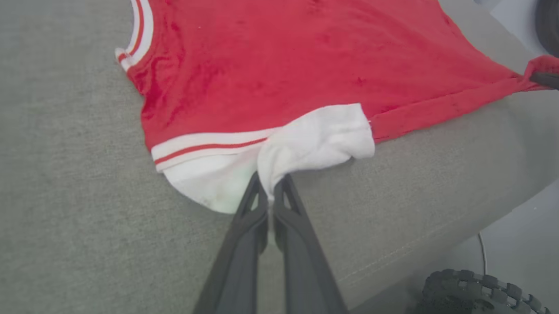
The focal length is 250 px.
Pick the farther one: the knobbly black wheel seen at (487, 310) or the spot at (52, 42).
A: the spot at (52, 42) B: the knobbly black wheel seen at (487, 310)
B
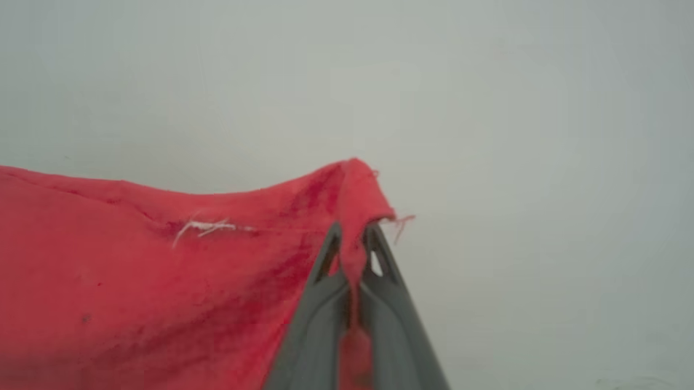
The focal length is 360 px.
Pick the farther one: the spot at (678, 60) or the spot at (476, 288).
A: the spot at (678, 60) B: the spot at (476, 288)
B
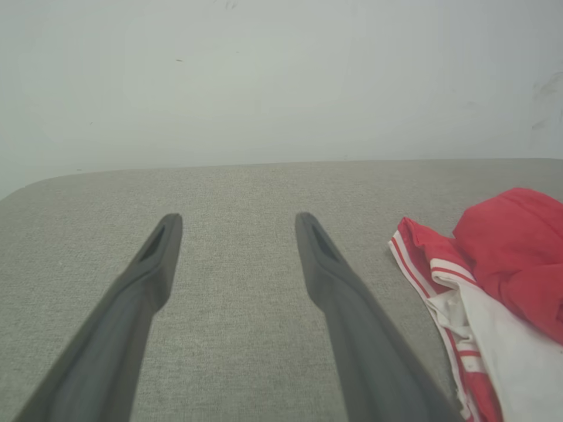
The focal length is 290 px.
Pick the farther one: the garment seen at (520, 282) or the spot at (523, 59).
A: the spot at (523, 59) B: the garment seen at (520, 282)
A
